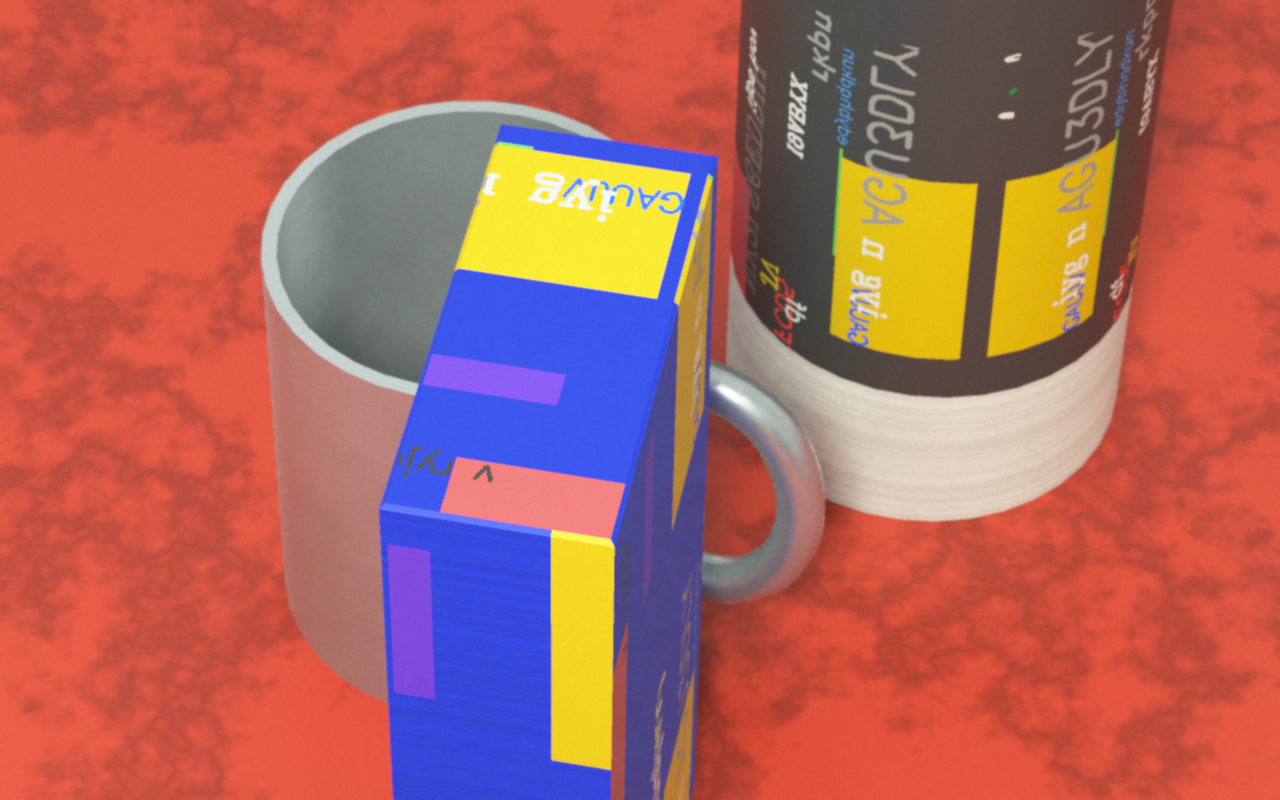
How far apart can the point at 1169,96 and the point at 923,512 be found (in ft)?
0.490

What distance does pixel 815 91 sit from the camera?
0.850 m

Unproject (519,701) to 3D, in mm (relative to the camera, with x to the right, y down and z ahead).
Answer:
(-20, 51, 719)

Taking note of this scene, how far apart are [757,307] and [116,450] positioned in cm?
14.6

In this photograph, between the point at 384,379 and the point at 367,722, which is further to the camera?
the point at 367,722

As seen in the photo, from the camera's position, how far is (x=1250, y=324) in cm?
97.1

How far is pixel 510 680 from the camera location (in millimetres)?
715

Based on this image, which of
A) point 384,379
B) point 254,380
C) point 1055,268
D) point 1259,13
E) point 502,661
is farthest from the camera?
point 1259,13

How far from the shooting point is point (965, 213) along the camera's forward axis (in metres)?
0.859

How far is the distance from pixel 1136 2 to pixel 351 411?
173 millimetres

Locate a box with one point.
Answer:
[557,486]

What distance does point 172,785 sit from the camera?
87.9 centimetres

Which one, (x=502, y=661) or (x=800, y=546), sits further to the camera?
(x=800, y=546)

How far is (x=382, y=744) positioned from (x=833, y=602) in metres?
0.103

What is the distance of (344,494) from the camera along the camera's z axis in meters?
0.851

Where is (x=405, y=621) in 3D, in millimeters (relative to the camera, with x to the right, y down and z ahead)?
(-39, 37, 709)

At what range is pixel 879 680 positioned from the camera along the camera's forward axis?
0.900m

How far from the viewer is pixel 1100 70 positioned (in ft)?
2.761
